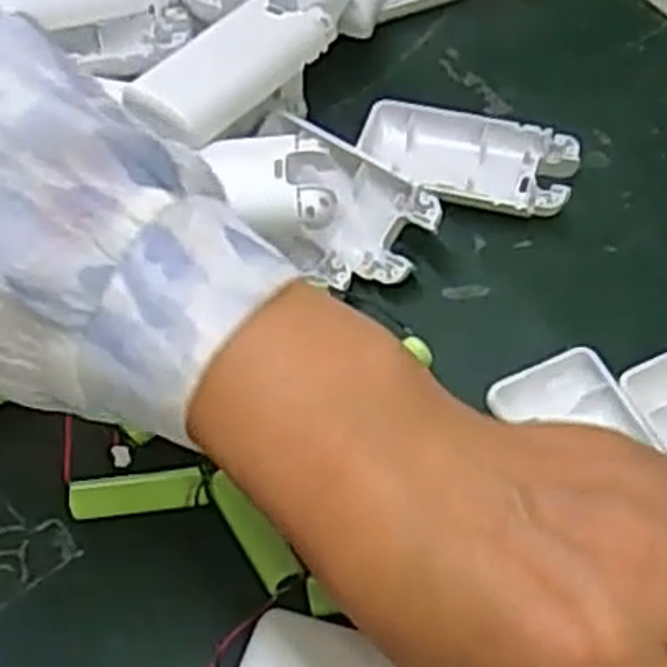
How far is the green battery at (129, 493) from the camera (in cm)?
37.2
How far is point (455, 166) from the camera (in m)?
0.438
